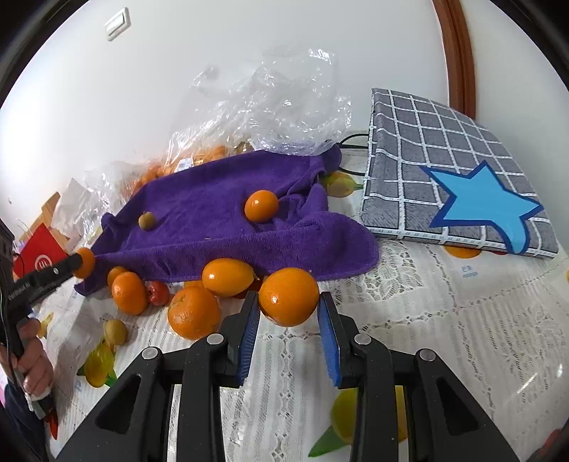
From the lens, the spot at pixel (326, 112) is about 0.274 metres away.
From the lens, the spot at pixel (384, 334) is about 0.123 metres away.
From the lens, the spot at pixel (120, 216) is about 0.288 metres away.
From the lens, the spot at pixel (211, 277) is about 0.160 metres away.
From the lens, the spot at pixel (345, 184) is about 0.264 metres away.
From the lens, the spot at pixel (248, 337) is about 0.081 metres away.
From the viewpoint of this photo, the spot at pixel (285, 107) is 0.312 metres away.
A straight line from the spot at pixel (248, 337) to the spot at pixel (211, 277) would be 0.090 metres long.
